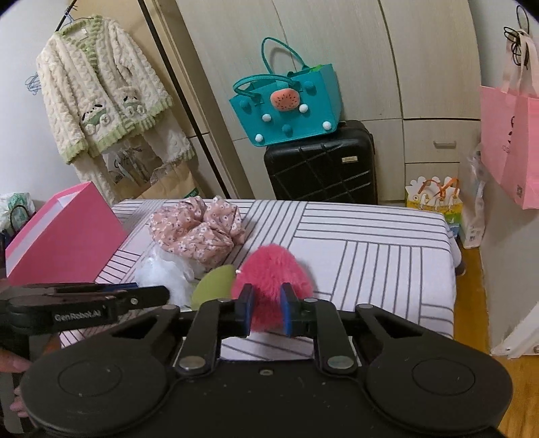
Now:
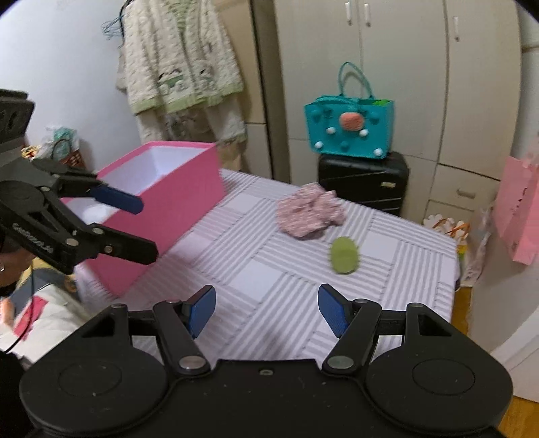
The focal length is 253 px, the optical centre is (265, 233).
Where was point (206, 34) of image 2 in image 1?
[120, 59]
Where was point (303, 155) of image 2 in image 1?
[251, 155]
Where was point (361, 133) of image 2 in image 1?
[301, 110]
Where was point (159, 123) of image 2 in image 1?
[96, 164]
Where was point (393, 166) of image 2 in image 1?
[350, 137]
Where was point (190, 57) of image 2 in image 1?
[109, 88]
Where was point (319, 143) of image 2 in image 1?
[259, 136]
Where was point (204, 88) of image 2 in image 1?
[132, 115]
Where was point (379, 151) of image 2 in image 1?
[327, 123]
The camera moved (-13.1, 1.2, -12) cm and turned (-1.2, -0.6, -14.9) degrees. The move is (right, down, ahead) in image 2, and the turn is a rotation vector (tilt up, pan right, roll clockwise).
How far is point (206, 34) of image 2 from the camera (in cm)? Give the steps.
Match in image 1: (120, 59)
Lens distortion: too large to triangulate
Depth by eye ~ 87.7 cm
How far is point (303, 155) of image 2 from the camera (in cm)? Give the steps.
Match in image 1: (251, 155)
Lens distortion: small
Without the rotation = (251, 155) rotated by (1.2, 0.6, 14.9) degrees = (275, 149)
Disparity in x = 275 - 303 = -28 px
Pixels from centre = 275 - 265 = 10 px
Depth = (focal length * move right - pixels from centre * move ahead) / disparity = (253 * (-13.1) - 10 * (-12)) / (-28) = (-3314.3 - (-120)) / (-28) = -3194.3 / (-28) = 114.1 cm
